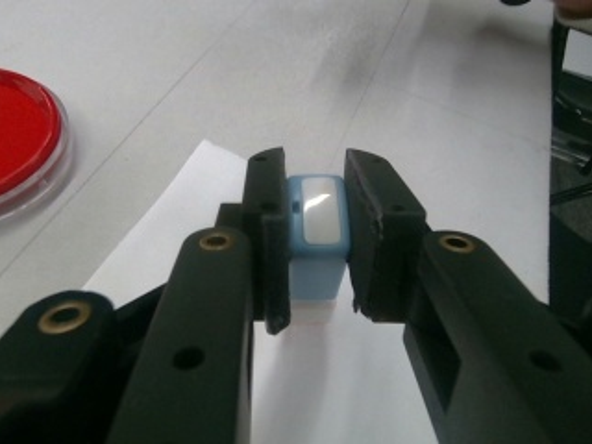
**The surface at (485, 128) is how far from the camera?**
Roughly 229mm

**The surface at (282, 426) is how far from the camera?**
Roughly 130mm

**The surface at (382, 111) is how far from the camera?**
Roughly 223mm

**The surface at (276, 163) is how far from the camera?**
Roughly 106mm

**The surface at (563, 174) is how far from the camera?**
Roughly 1307mm

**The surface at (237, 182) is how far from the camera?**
Roughly 181mm

